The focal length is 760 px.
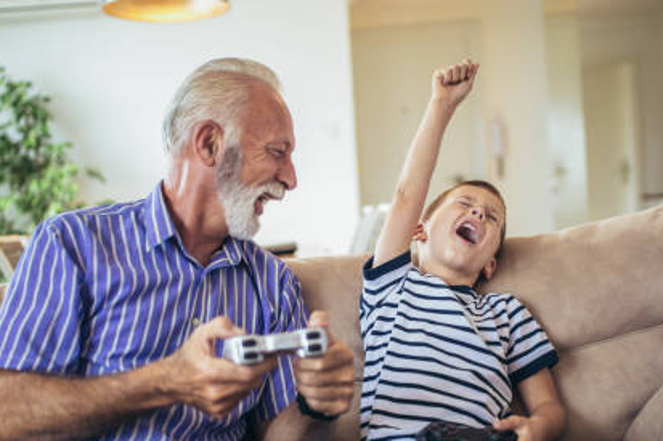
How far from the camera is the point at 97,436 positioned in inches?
44.0

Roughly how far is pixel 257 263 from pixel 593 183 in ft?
14.4

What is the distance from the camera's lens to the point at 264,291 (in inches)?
54.3

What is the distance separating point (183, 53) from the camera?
5.21m

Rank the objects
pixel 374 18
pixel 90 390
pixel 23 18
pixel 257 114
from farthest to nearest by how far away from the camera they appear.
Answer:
pixel 374 18
pixel 23 18
pixel 257 114
pixel 90 390

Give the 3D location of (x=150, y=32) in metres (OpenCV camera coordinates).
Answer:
(-1.22, -1.26, 5.21)

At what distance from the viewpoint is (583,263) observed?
157 cm

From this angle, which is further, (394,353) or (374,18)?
(374,18)

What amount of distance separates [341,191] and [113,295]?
405 centimetres

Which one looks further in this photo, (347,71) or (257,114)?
(347,71)

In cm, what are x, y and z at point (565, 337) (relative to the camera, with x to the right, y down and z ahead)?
(47, 24, 152)

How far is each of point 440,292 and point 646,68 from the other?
3.99 metres

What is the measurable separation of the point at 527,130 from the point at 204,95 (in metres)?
5.08

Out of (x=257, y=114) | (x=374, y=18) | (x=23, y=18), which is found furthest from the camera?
(x=374, y=18)

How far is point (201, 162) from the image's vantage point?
137cm

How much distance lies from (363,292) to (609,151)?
13.6ft

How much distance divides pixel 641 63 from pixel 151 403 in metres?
4.61

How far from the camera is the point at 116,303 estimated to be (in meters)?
1.23

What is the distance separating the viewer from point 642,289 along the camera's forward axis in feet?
5.04

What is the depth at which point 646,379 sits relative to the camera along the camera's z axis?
1.48 meters

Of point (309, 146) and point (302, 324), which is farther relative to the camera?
point (309, 146)

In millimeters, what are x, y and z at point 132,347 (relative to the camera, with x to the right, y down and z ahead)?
(-317, 202, 1207)

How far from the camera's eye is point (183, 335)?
125 centimetres
